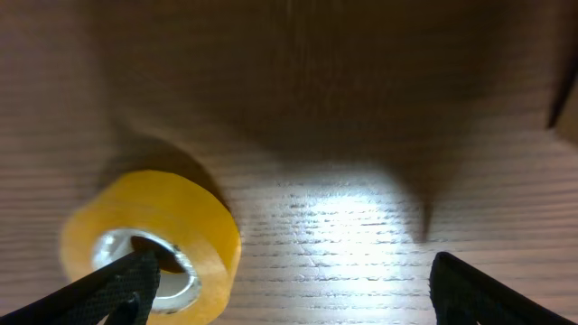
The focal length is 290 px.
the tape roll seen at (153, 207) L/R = Left
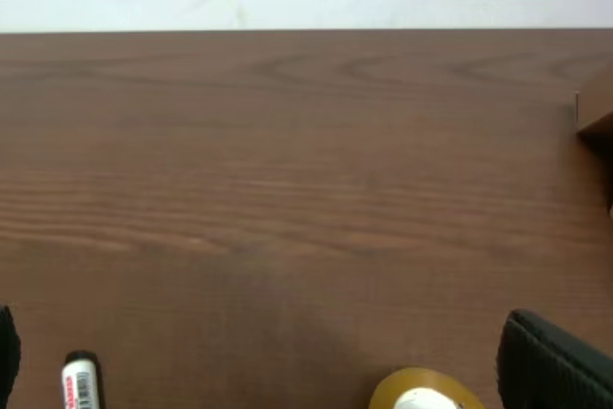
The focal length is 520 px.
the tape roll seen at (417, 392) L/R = Right
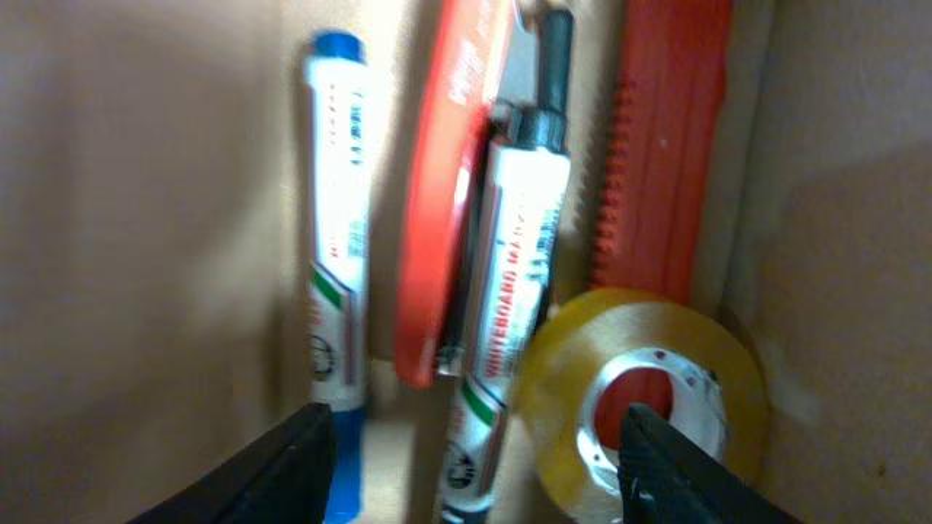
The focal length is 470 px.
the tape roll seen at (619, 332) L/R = Right
